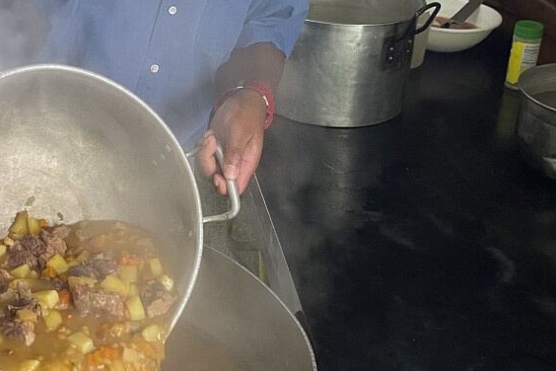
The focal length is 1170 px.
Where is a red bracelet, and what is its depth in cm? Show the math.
Position in the image: (257, 90)
Opposite edges: (219, 98), (272, 100)
Size in the image = √((272 − 219)² + (100 − 98)²) = 53 px
Real size ≈ 6.5 cm
Distance = focal length × real size / size in the image = 1170 × 6.5 / 53 = 143.5 cm
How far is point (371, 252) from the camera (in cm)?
143.2
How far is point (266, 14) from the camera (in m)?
1.525
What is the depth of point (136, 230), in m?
1.329
